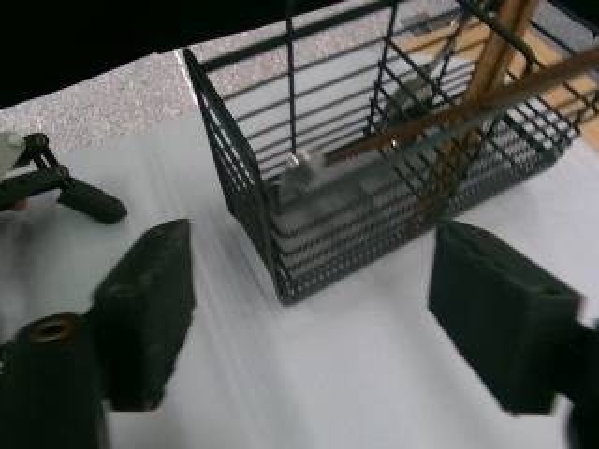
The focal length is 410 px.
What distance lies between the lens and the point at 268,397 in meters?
0.23

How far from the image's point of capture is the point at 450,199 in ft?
0.81

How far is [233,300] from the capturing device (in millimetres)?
251

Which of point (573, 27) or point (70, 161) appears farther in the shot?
point (573, 27)

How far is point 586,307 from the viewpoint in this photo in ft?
0.84

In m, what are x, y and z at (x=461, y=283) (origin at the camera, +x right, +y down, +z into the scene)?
(0.033, 0.012, 0.086)

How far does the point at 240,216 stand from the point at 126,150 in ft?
0.41

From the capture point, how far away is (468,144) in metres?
0.23

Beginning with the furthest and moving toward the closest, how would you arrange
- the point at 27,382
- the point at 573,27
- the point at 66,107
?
the point at 573,27 → the point at 66,107 → the point at 27,382

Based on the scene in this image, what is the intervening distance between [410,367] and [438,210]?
3.66 inches

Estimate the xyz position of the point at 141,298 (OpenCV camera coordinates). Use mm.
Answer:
(-27, 13, 68)

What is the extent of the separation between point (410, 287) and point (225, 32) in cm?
103.6

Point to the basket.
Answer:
(403, 169)

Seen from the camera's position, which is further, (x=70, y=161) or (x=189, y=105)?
(x=189, y=105)

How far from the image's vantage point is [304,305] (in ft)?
0.82

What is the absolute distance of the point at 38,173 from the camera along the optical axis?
23.0 cm

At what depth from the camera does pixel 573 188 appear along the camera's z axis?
0.30 metres

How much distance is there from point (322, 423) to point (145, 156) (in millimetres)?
223
